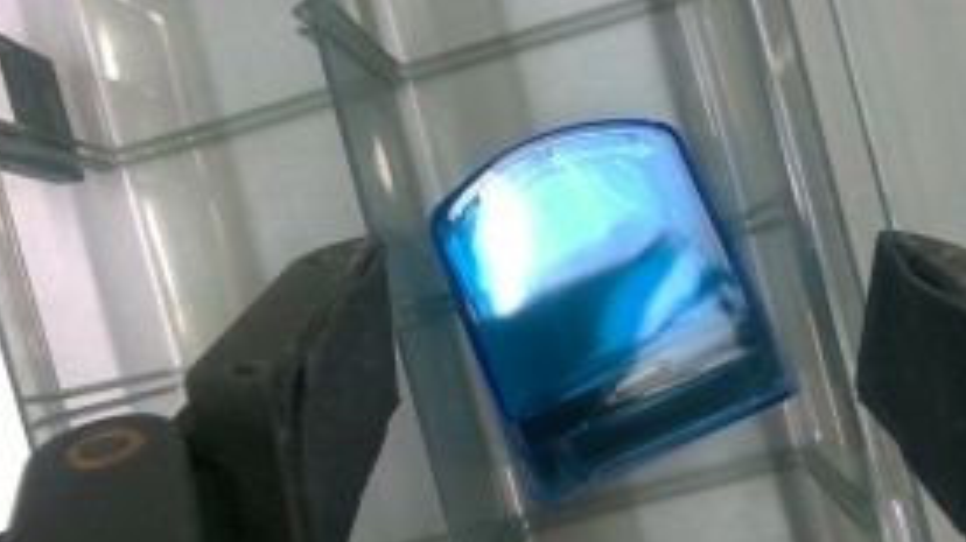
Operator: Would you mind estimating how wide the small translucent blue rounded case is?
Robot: Somewhere near 49 millimeters.
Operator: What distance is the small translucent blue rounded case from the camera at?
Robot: It's roughly 135 millimeters from the lens.
